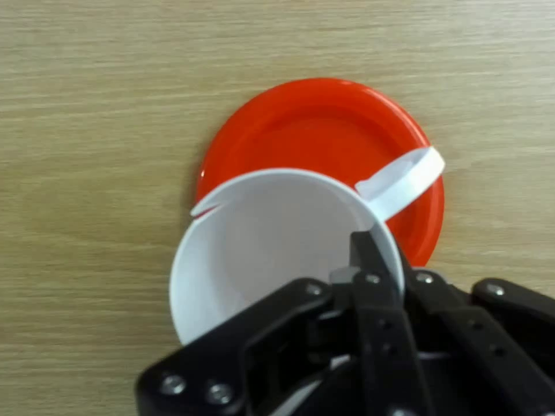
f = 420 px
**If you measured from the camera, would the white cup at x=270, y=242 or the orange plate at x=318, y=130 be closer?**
the white cup

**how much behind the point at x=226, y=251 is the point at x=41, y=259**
approximately 4.8 centimeters

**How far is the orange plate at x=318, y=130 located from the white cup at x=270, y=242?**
approximately 7.6 centimeters

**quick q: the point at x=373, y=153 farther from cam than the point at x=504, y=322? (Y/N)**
Y

